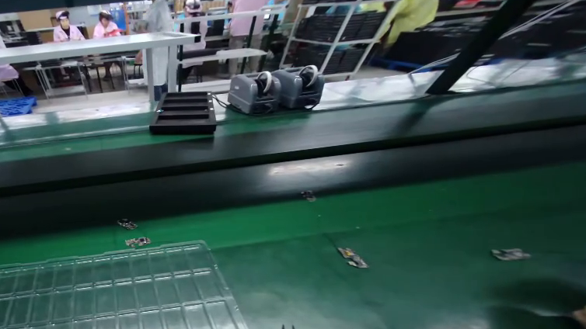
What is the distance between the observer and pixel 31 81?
8.887ft

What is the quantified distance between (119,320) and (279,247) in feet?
1.01

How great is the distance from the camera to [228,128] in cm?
92.6

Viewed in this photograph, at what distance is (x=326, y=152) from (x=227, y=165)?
296mm

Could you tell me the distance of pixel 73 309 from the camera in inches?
8.21

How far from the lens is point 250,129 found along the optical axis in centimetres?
96.8

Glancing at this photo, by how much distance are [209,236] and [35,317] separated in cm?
33.2

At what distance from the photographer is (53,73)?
3.19 meters

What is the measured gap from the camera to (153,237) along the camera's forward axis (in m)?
0.39

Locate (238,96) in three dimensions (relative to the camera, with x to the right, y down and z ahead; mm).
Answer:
(-185, -349, 1074)

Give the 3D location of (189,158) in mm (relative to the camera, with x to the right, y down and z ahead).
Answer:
(-291, -48, 813)

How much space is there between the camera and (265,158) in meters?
0.79

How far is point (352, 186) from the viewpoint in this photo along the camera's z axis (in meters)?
0.72

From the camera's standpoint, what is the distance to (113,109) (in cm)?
92.2

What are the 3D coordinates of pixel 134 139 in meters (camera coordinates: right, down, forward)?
(-0.461, -0.144, 0.749)

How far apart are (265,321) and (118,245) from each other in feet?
0.89
